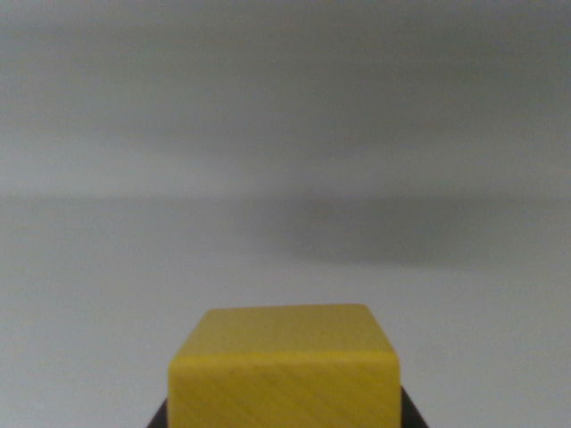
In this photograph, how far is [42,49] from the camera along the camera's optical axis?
0.216 metres

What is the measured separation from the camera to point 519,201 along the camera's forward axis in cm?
22.2

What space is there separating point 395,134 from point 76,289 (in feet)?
0.473

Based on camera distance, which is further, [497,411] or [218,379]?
[497,411]

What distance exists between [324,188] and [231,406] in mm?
135

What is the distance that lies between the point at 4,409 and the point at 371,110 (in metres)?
0.195

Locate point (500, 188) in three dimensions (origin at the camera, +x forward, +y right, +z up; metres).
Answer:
(0.222, 0.085, 0.013)

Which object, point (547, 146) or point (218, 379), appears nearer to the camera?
point (218, 379)

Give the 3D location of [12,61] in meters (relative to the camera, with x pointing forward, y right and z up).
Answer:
(0.216, -0.108, 0.062)

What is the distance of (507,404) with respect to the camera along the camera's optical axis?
0.229 metres

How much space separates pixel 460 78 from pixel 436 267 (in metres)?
0.076

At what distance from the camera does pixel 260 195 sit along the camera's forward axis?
0.221 meters

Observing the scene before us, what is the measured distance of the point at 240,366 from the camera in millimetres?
96

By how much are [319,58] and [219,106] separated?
4.4 centimetres

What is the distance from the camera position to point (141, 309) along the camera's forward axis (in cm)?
22.5

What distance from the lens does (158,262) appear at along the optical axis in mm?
223

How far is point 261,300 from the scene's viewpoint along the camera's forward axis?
0.225 meters

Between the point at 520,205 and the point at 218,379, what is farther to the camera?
the point at 520,205

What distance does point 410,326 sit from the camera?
0.742 ft

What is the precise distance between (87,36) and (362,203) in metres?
0.127

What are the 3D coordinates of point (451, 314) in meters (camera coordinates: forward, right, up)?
(0.226, 0.067, -0.039)
